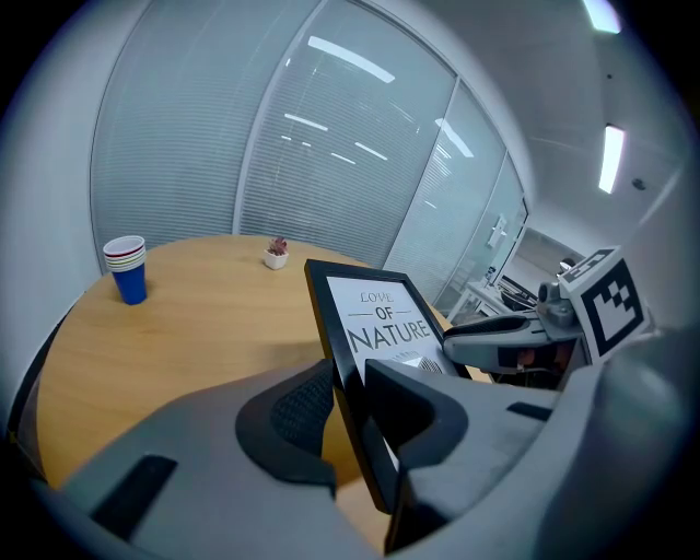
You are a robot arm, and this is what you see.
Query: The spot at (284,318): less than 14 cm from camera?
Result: no
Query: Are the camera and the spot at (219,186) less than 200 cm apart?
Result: yes
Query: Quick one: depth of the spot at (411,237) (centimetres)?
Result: 133.0
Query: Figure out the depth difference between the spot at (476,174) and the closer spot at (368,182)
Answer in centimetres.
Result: 26.0
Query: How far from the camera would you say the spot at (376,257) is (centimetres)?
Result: 132.1
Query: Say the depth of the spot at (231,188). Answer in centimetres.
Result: 69.3
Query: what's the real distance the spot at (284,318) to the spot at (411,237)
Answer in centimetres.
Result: 129.4
